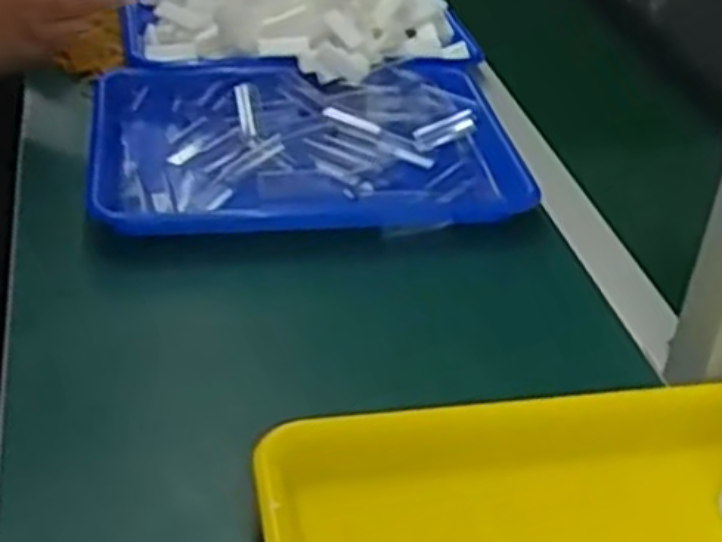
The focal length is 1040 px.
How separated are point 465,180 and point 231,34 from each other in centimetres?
28.2

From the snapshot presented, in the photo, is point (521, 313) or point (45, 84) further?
point (45, 84)

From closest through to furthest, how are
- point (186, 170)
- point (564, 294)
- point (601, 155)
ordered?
point (564, 294) < point (186, 170) < point (601, 155)

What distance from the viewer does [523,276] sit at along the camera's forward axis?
746 millimetres

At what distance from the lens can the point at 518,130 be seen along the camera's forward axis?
102.8 cm

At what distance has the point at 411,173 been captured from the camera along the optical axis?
0.840 m

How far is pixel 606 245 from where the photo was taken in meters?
1.032

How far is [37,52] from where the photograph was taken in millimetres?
917

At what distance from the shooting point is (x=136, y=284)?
0.742 metres

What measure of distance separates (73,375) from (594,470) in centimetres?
36.1

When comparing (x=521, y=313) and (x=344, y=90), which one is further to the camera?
(x=344, y=90)

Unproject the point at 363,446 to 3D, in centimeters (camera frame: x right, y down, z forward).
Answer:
(0.2, 9.4, 55.9)

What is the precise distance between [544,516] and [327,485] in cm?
12.4

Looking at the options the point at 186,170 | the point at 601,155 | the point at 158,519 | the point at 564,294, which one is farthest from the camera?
the point at 601,155

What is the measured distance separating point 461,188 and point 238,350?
0.223 m

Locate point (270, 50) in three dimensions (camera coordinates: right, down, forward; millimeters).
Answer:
(-82, -200, 953)

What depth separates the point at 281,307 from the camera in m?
0.727

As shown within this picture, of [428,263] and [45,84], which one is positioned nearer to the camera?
[428,263]

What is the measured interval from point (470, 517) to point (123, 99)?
19.12 inches

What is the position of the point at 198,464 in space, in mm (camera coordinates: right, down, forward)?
(-89, 106, 581)

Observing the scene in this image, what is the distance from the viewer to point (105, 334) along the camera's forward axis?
0.734m

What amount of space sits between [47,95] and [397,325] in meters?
0.450

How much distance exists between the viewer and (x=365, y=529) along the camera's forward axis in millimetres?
571
